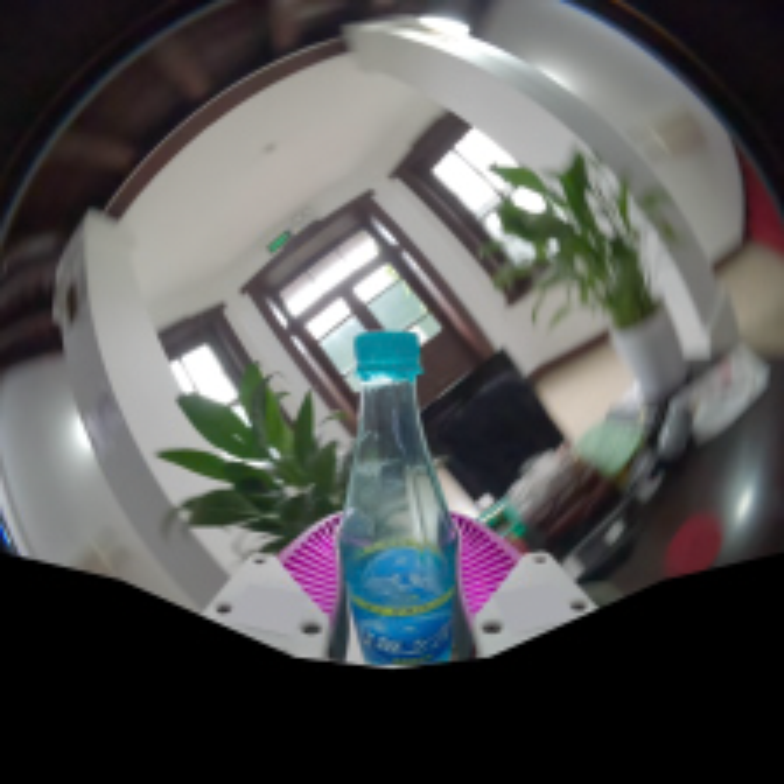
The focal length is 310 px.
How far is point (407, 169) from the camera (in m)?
2.88
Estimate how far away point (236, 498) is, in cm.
33.9
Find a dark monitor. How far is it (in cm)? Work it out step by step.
Location: (498, 428)
Edge pixels: (448, 464), (533, 396)
Span in pixels = sqrt((533 - 448)^2 + (464 - 396)^2) = 109 px
Real span: about 33.9 cm
Depth = focal length * real span / span in pixels = 310 * 33.9 / 109 = 96.4 cm
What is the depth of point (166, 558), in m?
0.86
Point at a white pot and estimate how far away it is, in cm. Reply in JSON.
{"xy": [645, 355], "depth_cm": 41.8}
